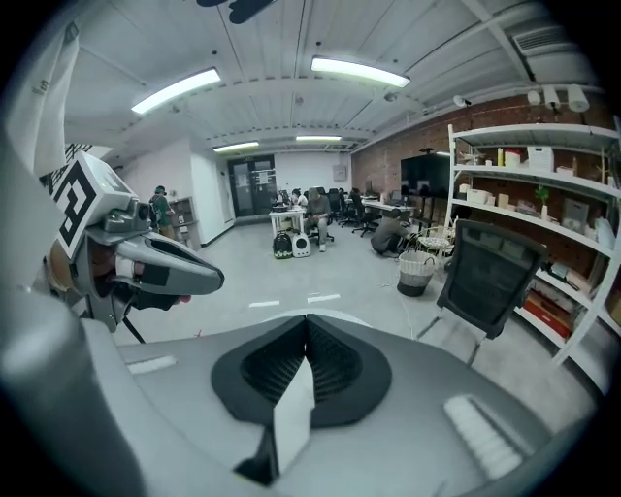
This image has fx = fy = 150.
Query: how far away is point (x=218, y=141) from the camera in this shot
Result: about 10.3 ft
Query: What is the distance between the camera and point (x=336, y=179)?
Result: about 16.7 ft
Query: How far back from the lens is point (x=349, y=279)?
Result: about 5.9 ft
Query: What's the depth of point (x=337, y=254) in this frame?
Result: about 8.2 ft
Query: I want to know how far point (x=313, y=210) is from the camera.
Result: about 9.2 ft
Query: From the camera's point of view, is point (x=373, y=177) more than 6.2 ft away? Answer yes or no.
Result: yes
Query: Let me know the depth of point (x=325, y=214).
Result: about 9.2 ft
Query: How far does point (x=325, y=214) sit from point (x=218, y=141)?
Result: about 11.7 ft
